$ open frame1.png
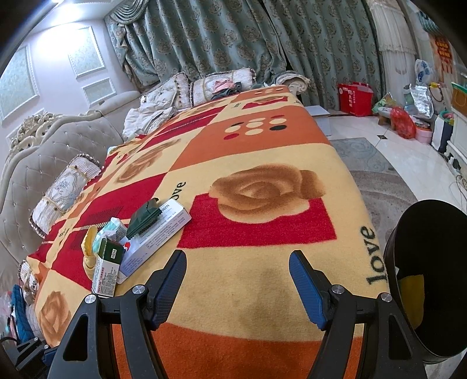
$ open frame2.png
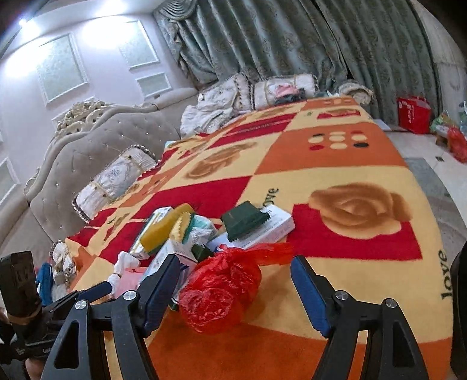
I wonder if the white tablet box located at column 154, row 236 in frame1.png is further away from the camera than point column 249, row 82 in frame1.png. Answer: No
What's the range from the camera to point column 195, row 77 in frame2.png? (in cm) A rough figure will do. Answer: Approximately 212 cm.
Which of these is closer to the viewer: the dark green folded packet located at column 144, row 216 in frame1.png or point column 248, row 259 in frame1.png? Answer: Point column 248, row 259 in frame1.png, by the look of it.
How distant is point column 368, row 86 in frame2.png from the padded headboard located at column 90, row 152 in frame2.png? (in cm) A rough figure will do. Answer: About 251 cm, straight-line.
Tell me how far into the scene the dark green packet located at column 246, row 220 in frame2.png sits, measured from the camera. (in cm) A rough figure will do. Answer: I'd say 21 cm.
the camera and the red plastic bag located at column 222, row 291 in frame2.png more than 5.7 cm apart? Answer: Yes
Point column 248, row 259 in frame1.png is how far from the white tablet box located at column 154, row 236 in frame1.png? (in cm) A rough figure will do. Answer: The distance is about 11 cm.
